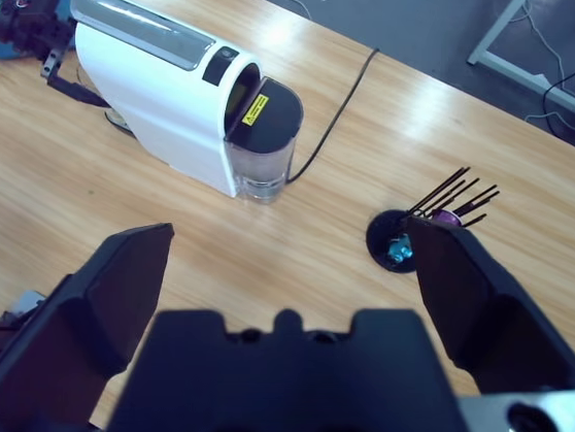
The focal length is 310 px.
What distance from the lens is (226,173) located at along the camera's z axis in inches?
17.40

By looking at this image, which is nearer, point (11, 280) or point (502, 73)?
point (11, 280)

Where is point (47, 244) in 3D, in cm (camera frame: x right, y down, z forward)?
(-37.0, 4.5, 47.2)

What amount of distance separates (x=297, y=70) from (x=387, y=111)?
193mm

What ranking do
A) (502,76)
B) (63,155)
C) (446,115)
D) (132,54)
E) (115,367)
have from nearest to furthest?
(115,367)
(132,54)
(63,155)
(446,115)
(502,76)

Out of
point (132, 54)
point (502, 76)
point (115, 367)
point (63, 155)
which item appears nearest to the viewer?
point (115, 367)

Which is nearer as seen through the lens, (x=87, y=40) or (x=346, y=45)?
(x=87, y=40)

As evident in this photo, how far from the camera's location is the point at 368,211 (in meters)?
0.530

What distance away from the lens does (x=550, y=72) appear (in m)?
1.720

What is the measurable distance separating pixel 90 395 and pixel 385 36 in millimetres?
1995

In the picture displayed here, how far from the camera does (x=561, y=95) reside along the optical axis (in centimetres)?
158.9

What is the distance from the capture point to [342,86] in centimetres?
61.5

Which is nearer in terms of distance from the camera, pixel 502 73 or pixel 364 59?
pixel 364 59

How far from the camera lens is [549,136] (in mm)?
609

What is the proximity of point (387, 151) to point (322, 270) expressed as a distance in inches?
10.18

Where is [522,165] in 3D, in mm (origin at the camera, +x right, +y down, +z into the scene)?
(448, -96, 582)

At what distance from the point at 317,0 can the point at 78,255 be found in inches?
72.40

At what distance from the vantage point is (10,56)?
57.7 centimetres

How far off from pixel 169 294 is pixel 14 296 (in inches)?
8.87

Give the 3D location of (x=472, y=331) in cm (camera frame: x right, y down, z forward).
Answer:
(4.9, 3.0, 7.8)

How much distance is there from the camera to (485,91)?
64.09 inches

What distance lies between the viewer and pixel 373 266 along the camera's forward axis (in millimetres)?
498

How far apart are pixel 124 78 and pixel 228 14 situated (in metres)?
0.392
